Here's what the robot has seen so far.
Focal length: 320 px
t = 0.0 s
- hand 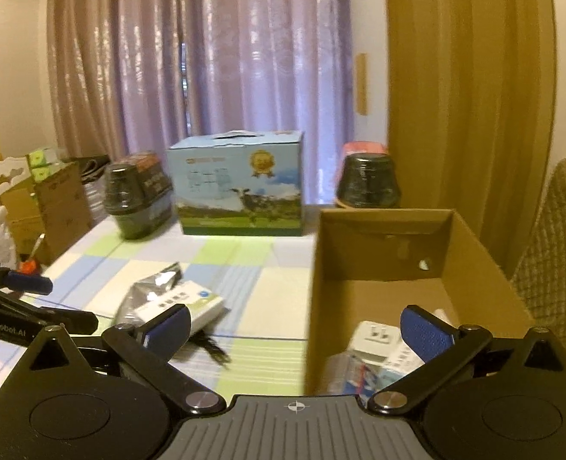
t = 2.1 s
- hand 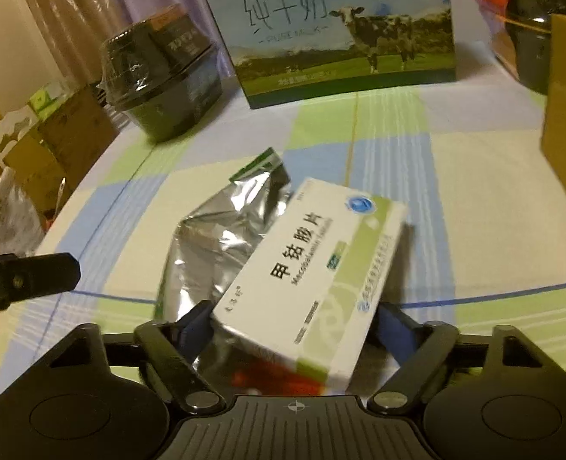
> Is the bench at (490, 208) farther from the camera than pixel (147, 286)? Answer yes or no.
No.
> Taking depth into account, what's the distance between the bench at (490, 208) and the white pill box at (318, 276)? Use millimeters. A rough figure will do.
~147 millimetres.
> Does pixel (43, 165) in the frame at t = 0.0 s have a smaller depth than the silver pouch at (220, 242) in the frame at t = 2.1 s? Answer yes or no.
No.
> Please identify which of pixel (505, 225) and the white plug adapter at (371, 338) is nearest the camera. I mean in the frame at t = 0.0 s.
The white plug adapter at (371, 338).
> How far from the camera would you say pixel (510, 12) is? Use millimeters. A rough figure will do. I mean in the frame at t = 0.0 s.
~523 millimetres.
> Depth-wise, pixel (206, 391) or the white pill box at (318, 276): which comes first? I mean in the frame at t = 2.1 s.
Pixel (206, 391).
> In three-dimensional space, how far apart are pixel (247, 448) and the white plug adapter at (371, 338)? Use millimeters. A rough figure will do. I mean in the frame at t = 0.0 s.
~355 millimetres.
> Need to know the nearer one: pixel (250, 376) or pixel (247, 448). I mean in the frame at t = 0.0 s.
Pixel (247, 448).
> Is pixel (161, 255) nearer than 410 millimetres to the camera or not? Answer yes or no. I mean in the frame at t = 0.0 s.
No.
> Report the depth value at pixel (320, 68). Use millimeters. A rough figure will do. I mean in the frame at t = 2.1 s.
~355 millimetres.
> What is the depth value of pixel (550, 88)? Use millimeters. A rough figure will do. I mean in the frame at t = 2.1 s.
~172 millimetres.
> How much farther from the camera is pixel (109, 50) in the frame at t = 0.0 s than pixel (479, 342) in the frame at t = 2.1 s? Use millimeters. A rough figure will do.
1308 millimetres.
